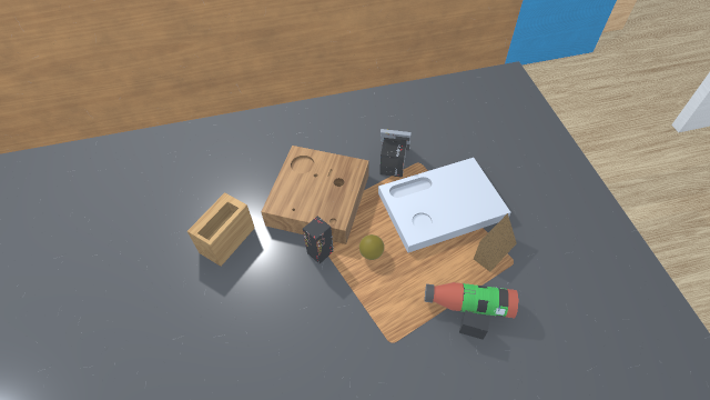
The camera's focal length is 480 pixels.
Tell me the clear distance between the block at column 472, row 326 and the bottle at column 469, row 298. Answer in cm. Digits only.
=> 0.6
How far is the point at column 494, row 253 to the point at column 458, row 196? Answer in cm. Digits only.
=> 13.4
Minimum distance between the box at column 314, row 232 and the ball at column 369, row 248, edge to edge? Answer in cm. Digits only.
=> 4.7
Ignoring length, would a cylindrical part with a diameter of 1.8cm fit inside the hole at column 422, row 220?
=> Yes
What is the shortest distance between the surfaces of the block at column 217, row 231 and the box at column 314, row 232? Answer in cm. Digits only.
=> 11.8
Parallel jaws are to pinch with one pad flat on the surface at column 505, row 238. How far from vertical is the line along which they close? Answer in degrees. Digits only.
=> 59
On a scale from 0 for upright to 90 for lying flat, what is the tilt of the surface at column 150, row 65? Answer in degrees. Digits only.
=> 0
